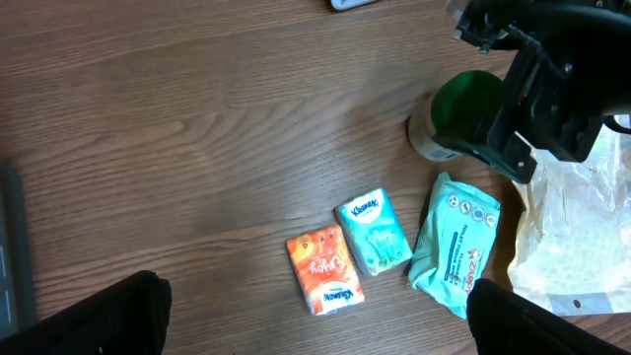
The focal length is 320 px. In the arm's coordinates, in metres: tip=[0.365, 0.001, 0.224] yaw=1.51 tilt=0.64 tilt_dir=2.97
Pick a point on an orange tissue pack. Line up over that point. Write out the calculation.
Orange tissue pack: pixel (318, 250)
Going straight down, the gripper lands at: (297, 253)
Gap right in the image ≈ 0.020 m
Gap up in the image ≈ 0.003 m
Image right, in the arm's axes = (cos(yaw), sin(yaw)) = (cos(1.51), sin(1.51)) = (0.061, 0.998)
Image up, in the arm's axes = (-sin(yaw), cos(yaw)) = (-0.998, 0.061)
Move = gap right · image right + gap up · image up = 0.020 · (0.061, 0.998) + 0.003 · (-0.998, 0.061) = (-0.002, 0.020) m
Goal = tip + move = (0.365, 0.001) + (-0.002, 0.020) = (0.363, 0.021) m
Length of the move = √((-0.002)² + 0.020²) = 0.02010 m
Lined up before moving (within 0.02 m)? 0.02010 ≥ 0.02, so no
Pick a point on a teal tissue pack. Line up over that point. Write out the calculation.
Teal tissue pack: pixel (367, 216)
Going straight down, the gripper lands at: (297, 253)
Gap right in the image ≈ 0.065 m
Gap up in the image ≈ 0.035 m
Image right, in the arm's axes = (cos(yaw), sin(yaw)) = (cos(1.51), sin(1.51)) = (0.061, 0.998)
Image up, in the arm's axes = (-sin(yaw), cos(yaw)) = (-0.998, 0.061)
Move = gap right · image right + gap up · image up = 0.065 · (0.061, 0.998) + 0.035 · (-0.998, 0.061) = (-0.031, 0.067) m
Goal = tip + move = (0.365, 0.001) + (-0.031, 0.067) = (0.334, 0.068) m
Length of the move = √((-0.031)² + 0.067²) = 0.074 m
Lined up before moving (within 0.02 m)? 0.074 ≥ 0.02, so no
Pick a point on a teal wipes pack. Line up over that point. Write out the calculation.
Teal wipes pack: pixel (456, 236)
Going straight down, the gripper lands at: (297, 253)
Gap right in the image ≈ 0.156 m
Gap up in the image ≈ 0.018 m
Image right, in the arm's axes = (cos(yaw), sin(yaw)) = (cos(1.51), sin(1.51)) = (0.061, 0.998)
Image up, in the arm's axes = (-sin(yaw), cos(yaw)) = (-0.998, 0.061)
Move = gap right · image right + gap up · image up = 0.156 · (0.061, 0.998) + 0.018 · (-0.998, 0.061) = (-0.008, 0.157) m
Goal = tip + move = (0.365, 0.001) + (-0.008, 0.157) = (0.357, 0.158) m
Length of the move = √((-0.008)² + 0.157²) = 0.157 m
Lined up before moving (within 0.02 m)? 0.157 ≥ 0.02, so no
